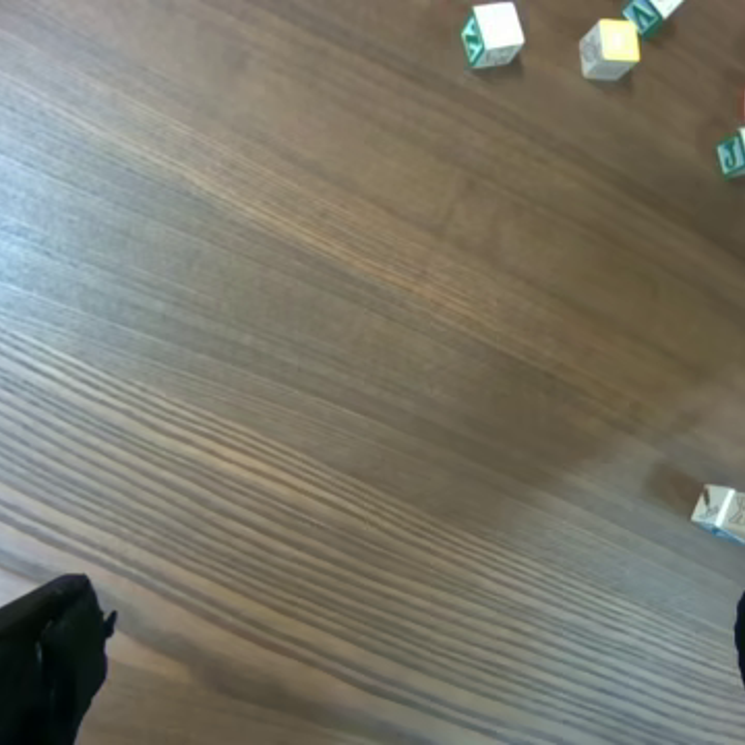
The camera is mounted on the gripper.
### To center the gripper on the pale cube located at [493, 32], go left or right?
right

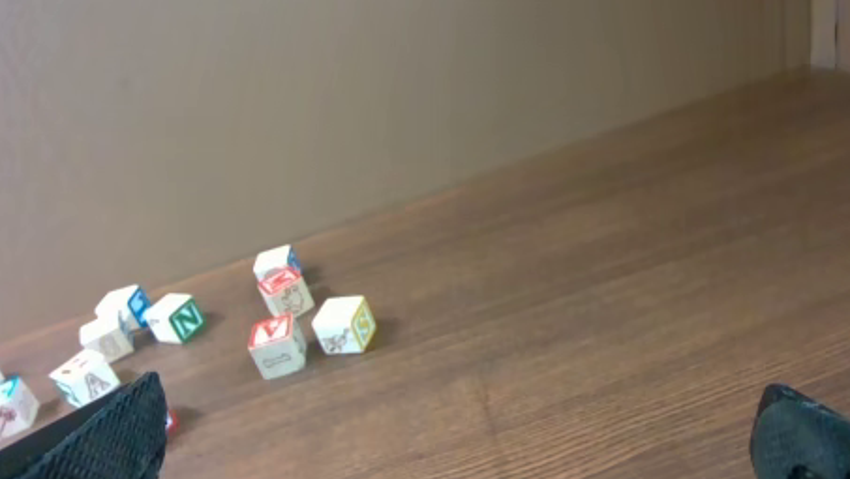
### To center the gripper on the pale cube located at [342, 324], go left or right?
left

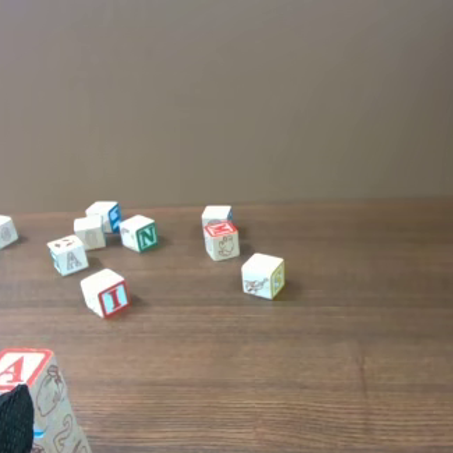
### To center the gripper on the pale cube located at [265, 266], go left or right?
right

